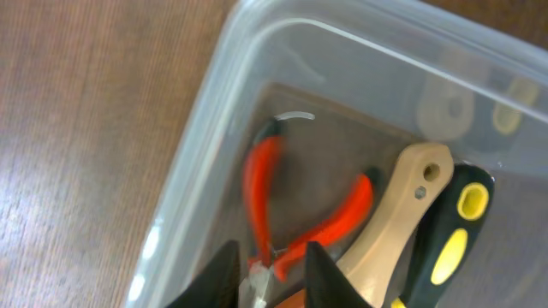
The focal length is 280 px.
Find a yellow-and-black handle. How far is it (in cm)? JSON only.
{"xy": [451, 222], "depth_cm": 15.5}
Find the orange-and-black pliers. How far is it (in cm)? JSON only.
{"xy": [336, 227], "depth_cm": 16.3}
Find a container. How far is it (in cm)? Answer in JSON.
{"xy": [390, 51], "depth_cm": 16.5}
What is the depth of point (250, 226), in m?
0.169
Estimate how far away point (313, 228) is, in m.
0.172
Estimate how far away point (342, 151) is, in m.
0.170
